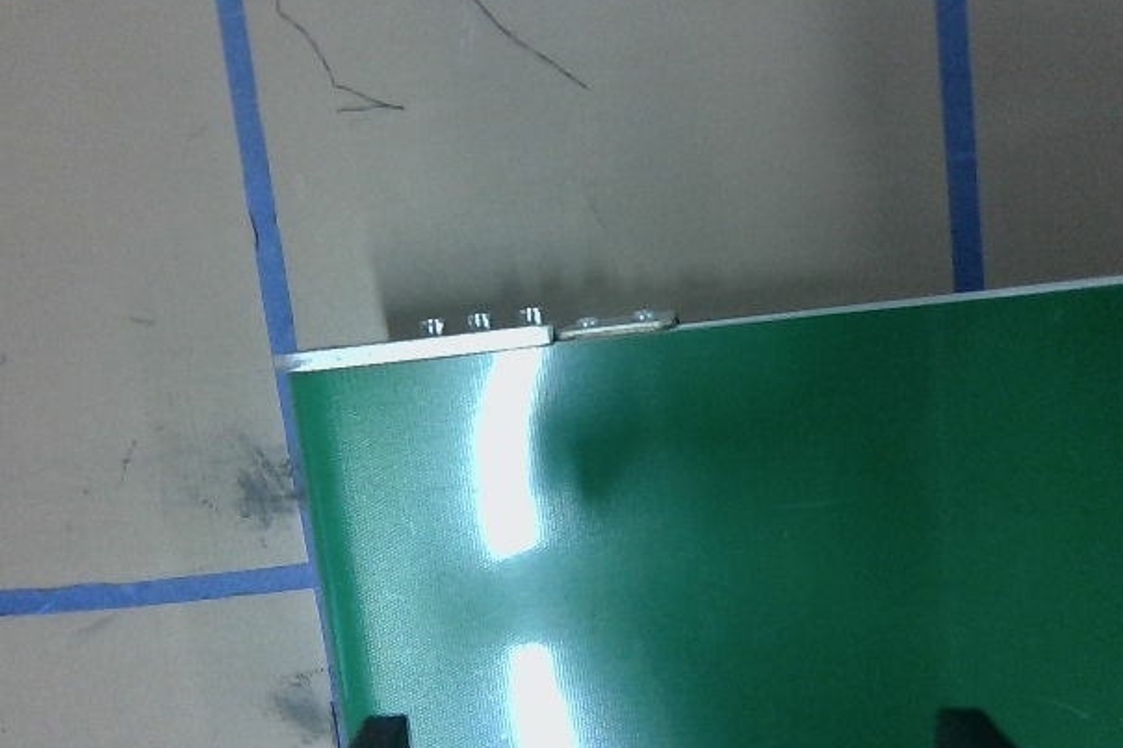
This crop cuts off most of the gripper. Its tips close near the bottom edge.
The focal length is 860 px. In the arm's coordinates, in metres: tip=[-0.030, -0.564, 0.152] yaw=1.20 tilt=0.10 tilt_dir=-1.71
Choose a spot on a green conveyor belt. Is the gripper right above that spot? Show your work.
Green conveyor belt: pixel (671, 583)
Spot straight below the gripper: (673, 587)
Offset right in the picture ≈ -0.001 m
Offset up in the picture ≈ 0.002 m
Picture right, in the arm's axes = (cos(yaw), sin(yaw)) = (cos(1.20), sin(1.20)) = (0.362, 0.932)
Picture up, in the arm's axes = (-sin(yaw), cos(yaw)) = (-0.932, 0.362)
Move = offset right * picture right + offset up * picture up = -0.001 * (0.362, 0.932) + 0.002 * (-0.932, 0.362) = (-0.002, 0.000) m
Goal = tip + move = (-0.030, -0.564) + (-0.002, 0.000) = (-0.032, -0.564) m
Length of the move = sqrt((-0.002)^2 + 0.000^2) = 0.002 m
Lined up (within 0.02 m)? 0.002 < 0.02, so yes
